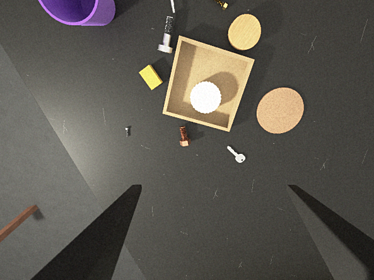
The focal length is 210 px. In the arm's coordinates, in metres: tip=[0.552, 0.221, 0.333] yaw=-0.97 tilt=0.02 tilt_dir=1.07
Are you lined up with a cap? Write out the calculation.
Cap: at (205, 97)
Where the gripper would land: (205, 102)
Offset right in the picture ≈ 0.001 m
Offset up in the picture ≈ 0.008 m
Picture right, in the arm's axes = (cos(yaw), sin(yaw)) = (cos(-0.97), sin(-0.97)) = (0.565, -0.825)
Picture up, in the arm's axes = (-sin(yaw), cos(yaw)) = (0.825, 0.565)
Move = offset right · picture right + offset up · picture up = 0.001 · (0.565, -0.825) + 0.008 · (0.825, 0.565) = (0.007, 0.004) m
Target = tip + move = (0.552, 0.221) + (0.007, 0.004) = (0.559, 0.225) m
Distance to move = √(0.007² + 0.004²) = 0.008 m
Lined up (within 0.02 m)? 0.008 < 0.02, so yes
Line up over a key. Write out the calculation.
Key: at (237, 156)
Where the gripper would land: (205, 102)
Offset right in the picture ≈ 0.070 m
Offset up in the picture ≈ -0.112 m
Picture right, in the arm's axes = (cos(yaw), sin(yaw)) = (cos(-0.97), sin(-0.97)) = (0.565, -0.825)
Picture up, in the arm's axes = (-sin(yaw), cos(yaw)) = (0.825, 0.565)
Move = offset right · picture right + offset up · picture up = 0.070 · (0.565, -0.825) + (-0.112) · (0.825, 0.565) = (-0.053, -0.121) m
Target = tip + move = (0.552, 0.221) + (-0.053, -0.121) = (0.499, 0.100) m
Distance to move = √((-0.053)² + (-0.121)²) = 0.132 m
Lined up before the move (within 0.02 m)? 0.132 ≥ 0.02, so no
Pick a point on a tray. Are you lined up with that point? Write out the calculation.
Tray: at (210, 68)
Where the gripper would land: (205, 102)
Offset right in the picture ≈ 0.009 m
Offset up in the picture ≈ 0.054 m
Picture right, in the arm's axes = (cos(yaw), sin(yaw)) = (cos(-0.97), sin(-0.97)) = (0.565, -0.825)
Picture up, in the arm's axes = (-sin(yaw), cos(yaw)) = (0.825, 0.565)
Move = offset right · picture right + offset up · picture up = 0.009 · (0.565, -0.825) + 0.054 · (0.825, 0.565) = (0.050, 0.023) m
Target = tip + move = (0.552, 0.221) + (0.050, 0.023) = (0.602, 0.244) m
Distance to move = √(0.050² + 0.023²) = 0.055 m
Lined up (within 0.02 m)? 0.055 ≥ 0.02, so no
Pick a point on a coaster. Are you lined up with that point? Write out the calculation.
Coaster: at (280, 110)
Where the gripper would land: (205, 102)
Offset right in the picture ≈ 0.143 m
Offset up in the picture ≈ -0.017 m
Picture right, in the arm's axes = (cos(yaw), sin(yaw)) = (cos(-0.97), sin(-0.97)) = (0.565, -0.825)
Picture up, in the arm's axes = (-sin(yaw), cos(yaw)) = (0.825, 0.565)
Move = offset right · picture right + offset up · picture up = 0.143 · (0.565, -0.825) + (-0.017) · (0.825, 0.565) = (0.067, -0.128) m
Target = tip + move = (0.552, 0.221) + (0.067, -0.128) = (0.619, 0.093) m
Distance to move = √(0.067² + (-0.128)²) = 0.144 m
Lined up (within 0.02 m)? 0.144 ≥ 0.02, so no
